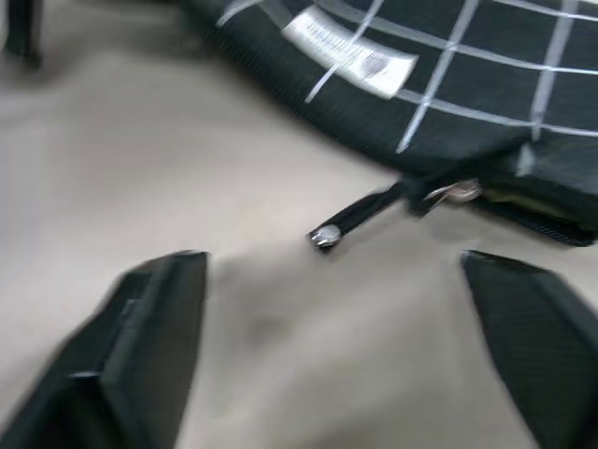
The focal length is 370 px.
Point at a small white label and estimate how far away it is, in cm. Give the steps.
Location: (378, 69)
Edge pixels: (289, 23), (405, 80)
Size in the image = √((405 - 289)² + (80 - 23)²) = 129 px
Actual size ≈ 4.9 cm
Distance = focal length × actual size / size in the image = 370 × 4.9 / 129 = 14.1 cm
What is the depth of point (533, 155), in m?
0.116
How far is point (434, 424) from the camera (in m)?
0.090
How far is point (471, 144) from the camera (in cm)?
11.9
